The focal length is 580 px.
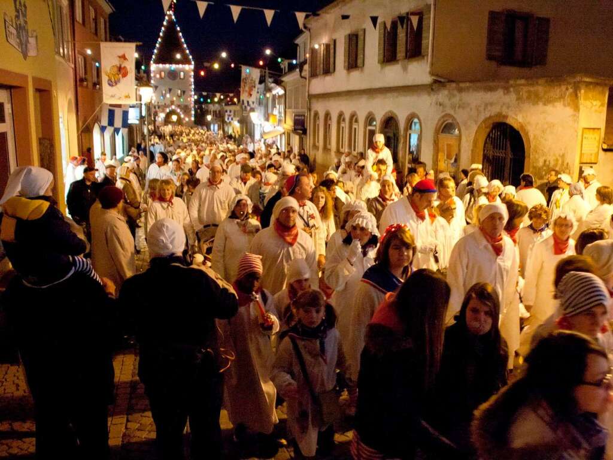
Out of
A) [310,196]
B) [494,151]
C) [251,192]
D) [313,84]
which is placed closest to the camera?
[310,196]

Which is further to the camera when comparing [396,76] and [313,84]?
[313,84]

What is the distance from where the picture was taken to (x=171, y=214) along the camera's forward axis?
823 centimetres

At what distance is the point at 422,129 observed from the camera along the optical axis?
19.1 meters

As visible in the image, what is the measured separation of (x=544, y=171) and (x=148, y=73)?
50.7 m

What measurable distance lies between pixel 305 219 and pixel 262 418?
2.93 meters

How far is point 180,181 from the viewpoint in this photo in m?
15.8

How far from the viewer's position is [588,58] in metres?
18.3

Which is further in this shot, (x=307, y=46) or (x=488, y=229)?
(x=307, y=46)

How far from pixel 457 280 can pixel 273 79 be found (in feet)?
145

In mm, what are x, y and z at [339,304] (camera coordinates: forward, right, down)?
(5383, 309, 694)

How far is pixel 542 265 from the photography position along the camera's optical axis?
6.00 m

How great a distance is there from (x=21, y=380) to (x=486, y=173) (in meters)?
13.2

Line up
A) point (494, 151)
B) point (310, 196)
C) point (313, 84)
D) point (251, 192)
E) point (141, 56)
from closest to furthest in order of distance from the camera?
point (310, 196) → point (251, 192) → point (494, 151) → point (313, 84) → point (141, 56)

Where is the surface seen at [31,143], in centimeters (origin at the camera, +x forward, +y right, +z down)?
(843, -401, -126)

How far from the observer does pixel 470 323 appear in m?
3.28

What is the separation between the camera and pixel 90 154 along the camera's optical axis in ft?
60.2

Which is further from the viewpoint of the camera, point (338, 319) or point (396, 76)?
point (396, 76)

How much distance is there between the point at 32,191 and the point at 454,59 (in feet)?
52.9

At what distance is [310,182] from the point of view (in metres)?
7.14

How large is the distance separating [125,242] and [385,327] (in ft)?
13.5

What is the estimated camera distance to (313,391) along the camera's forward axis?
13.5 feet

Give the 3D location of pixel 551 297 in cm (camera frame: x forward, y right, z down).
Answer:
(585, 248, 68)
